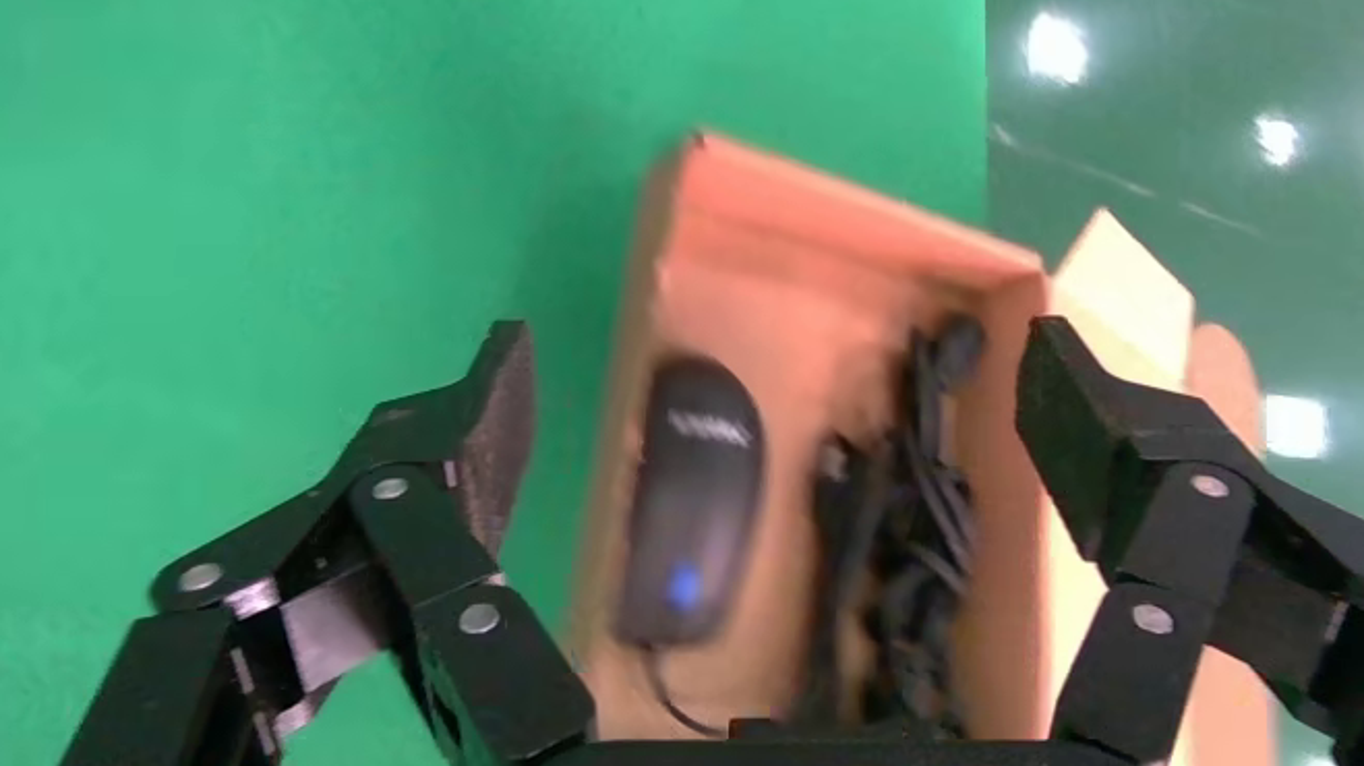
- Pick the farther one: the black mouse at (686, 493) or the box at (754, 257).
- The box
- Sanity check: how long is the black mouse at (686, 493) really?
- 10.2cm
